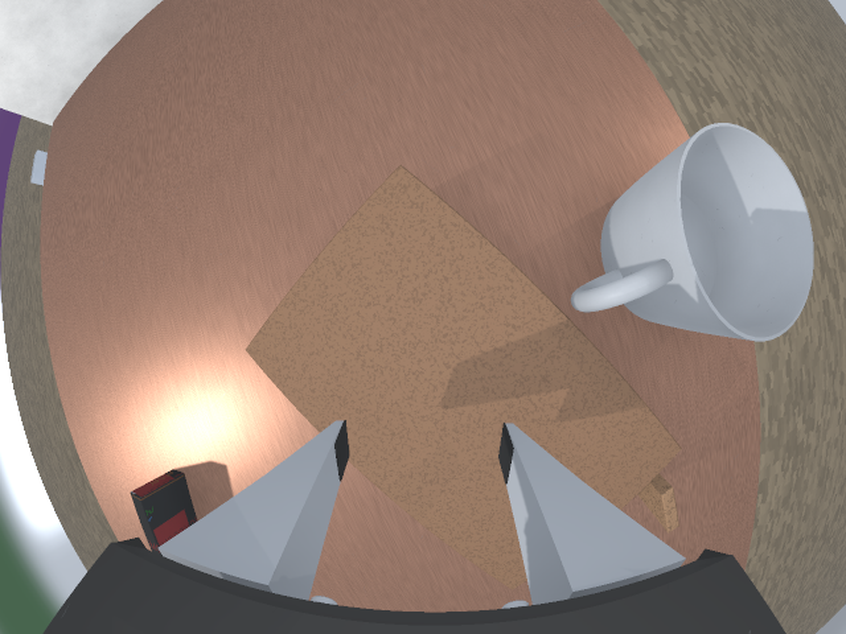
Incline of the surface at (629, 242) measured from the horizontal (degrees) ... 89
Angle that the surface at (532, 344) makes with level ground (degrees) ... 0
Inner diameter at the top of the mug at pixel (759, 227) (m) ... 0.094
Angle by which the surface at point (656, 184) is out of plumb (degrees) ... 1
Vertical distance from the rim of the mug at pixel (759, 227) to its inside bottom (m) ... 0.085
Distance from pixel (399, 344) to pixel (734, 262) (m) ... 0.212
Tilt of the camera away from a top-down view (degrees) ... 8
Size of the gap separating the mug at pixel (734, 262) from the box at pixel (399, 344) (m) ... 0.007
